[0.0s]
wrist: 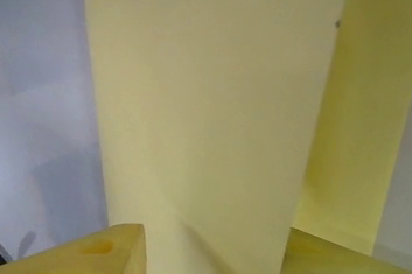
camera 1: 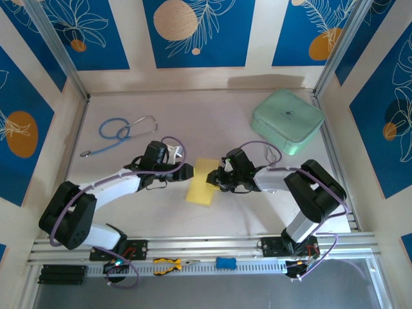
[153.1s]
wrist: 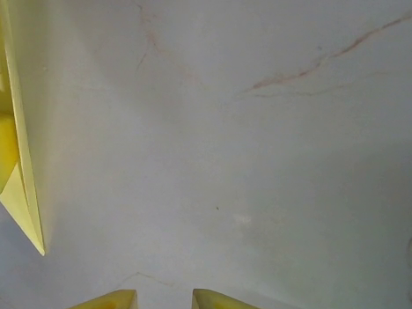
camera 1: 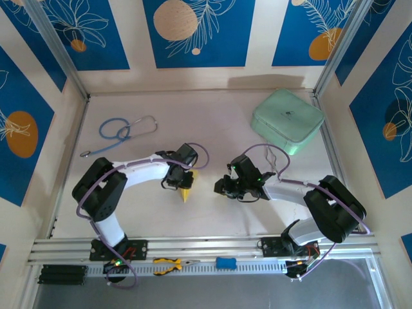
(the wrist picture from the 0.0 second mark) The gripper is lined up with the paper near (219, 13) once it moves 0.3cm to the right and 4.7cm up.
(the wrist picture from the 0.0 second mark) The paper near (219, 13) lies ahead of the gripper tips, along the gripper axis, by 1.0cm.
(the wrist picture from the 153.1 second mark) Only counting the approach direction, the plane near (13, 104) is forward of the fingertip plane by 9.9cm.
